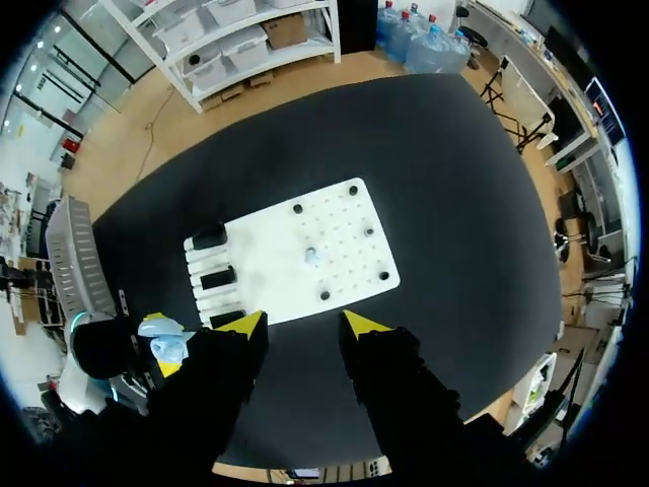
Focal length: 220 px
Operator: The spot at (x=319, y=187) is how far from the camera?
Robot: About 30.3 centimetres.
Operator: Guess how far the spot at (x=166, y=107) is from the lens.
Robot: About 142.4 centimetres.
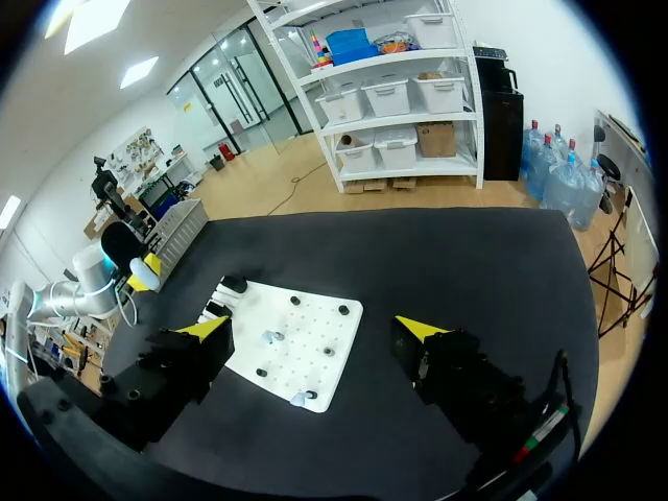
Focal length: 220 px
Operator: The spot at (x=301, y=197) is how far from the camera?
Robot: About 204.4 centimetres.
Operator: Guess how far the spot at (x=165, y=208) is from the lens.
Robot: About 315.6 centimetres.
